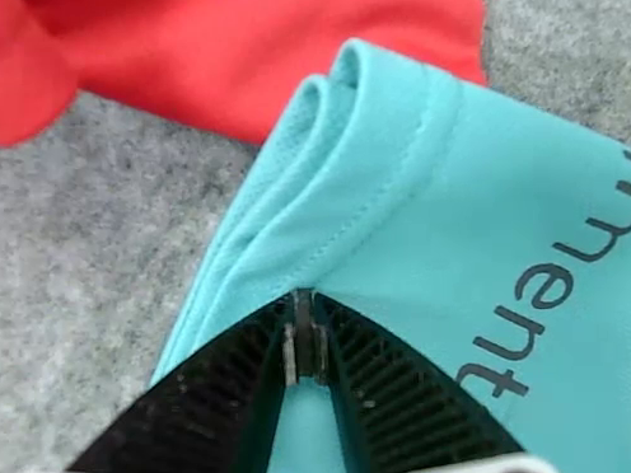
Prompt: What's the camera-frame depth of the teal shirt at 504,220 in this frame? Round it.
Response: 12 cm

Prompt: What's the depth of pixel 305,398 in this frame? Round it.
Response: 12 cm

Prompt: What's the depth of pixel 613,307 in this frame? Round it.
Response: 12 cm

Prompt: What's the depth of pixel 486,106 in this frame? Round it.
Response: 11 cm

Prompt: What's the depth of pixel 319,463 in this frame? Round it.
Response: 13 cm

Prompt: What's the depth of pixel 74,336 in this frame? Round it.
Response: 13 cm

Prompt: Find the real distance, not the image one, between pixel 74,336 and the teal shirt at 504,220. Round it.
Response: 10 cm

